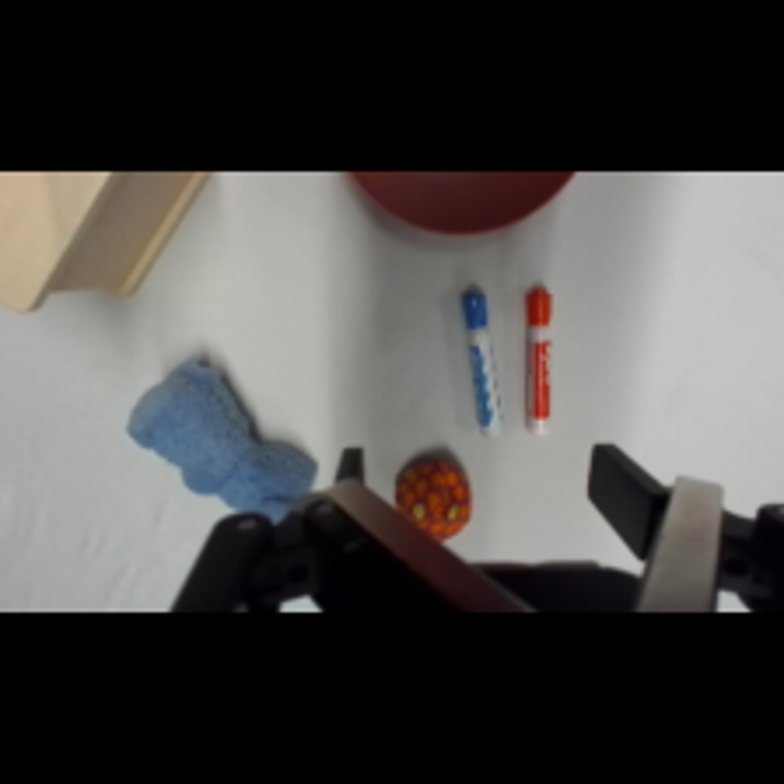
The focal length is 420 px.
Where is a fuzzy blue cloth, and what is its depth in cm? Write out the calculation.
Pixel: (190, 421)
Edges: (190, 484), (246, 421)
Span in pixels = sqrt((246 - 190)^2 + (484 - 421)^2) = 84 px
True span: about 6.3 cm
Distance from the camera = focal length * true span / span in pixels = 420 * 6.3 / 84 = 31.5 cm
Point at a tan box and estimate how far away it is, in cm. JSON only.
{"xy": [57, 229], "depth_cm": 22.8}
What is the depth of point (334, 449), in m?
0.38
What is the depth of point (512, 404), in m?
0.37
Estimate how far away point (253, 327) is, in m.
0.35
